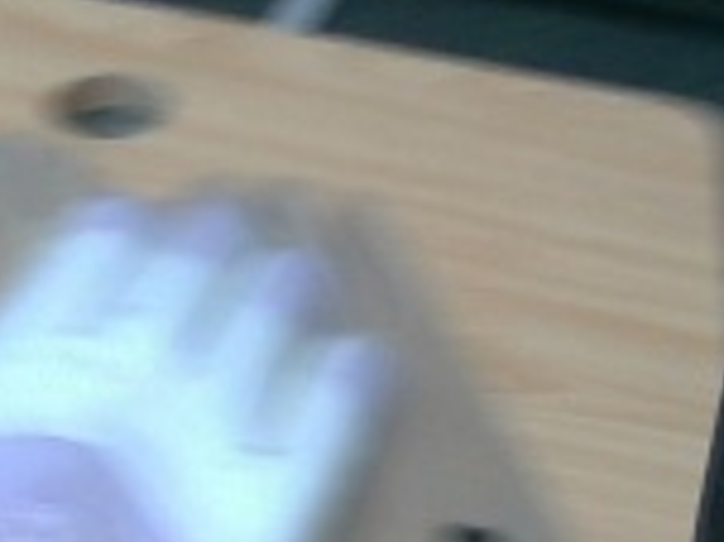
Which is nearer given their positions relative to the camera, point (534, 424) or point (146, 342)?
point (146, 342)

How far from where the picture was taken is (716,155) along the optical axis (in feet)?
1.515

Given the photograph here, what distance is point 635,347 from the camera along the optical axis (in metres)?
0.362

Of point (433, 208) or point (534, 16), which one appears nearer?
point (433, 208)

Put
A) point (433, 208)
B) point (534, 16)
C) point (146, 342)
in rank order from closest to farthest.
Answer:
point (146, 342) < point (433, 208) < point (534, 16)

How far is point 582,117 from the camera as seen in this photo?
0.468 meters

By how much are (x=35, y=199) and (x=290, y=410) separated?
156 mm

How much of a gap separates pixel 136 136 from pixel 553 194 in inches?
6.51

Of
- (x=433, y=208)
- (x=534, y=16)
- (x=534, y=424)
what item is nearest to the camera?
(x=534, y=424)

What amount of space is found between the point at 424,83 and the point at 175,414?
0.836ft

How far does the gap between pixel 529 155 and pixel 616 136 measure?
0.045 metres

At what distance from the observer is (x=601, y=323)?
1.208ft

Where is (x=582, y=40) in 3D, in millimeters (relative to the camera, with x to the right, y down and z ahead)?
(343, -364, 1765)

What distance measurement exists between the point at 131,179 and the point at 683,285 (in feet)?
0.671

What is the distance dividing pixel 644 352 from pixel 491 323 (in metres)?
0.051

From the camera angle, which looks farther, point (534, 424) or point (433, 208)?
point (433, 208)

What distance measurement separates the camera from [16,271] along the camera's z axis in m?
0.346

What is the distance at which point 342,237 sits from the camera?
1.229 feet

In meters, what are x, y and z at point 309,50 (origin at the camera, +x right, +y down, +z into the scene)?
(-0.026, -0.099, 0.481)

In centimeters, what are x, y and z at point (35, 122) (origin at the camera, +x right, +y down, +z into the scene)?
(-13.3, -6.1, 41.4)

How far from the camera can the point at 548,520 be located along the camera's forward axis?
30.2cm

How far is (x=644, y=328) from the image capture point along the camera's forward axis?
14.57 inches

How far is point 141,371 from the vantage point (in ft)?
0.870
